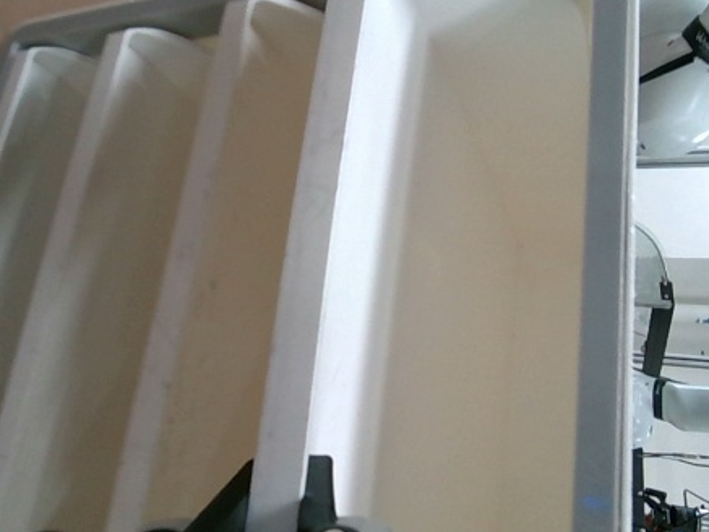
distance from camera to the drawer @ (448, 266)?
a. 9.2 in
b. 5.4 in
a
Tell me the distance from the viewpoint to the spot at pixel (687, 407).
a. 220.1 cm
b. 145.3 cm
b
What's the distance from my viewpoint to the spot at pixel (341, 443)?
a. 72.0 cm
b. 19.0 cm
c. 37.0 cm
b
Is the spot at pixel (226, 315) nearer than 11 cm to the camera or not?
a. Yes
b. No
b
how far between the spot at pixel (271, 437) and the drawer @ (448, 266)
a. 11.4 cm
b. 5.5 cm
a
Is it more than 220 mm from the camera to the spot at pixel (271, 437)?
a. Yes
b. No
b
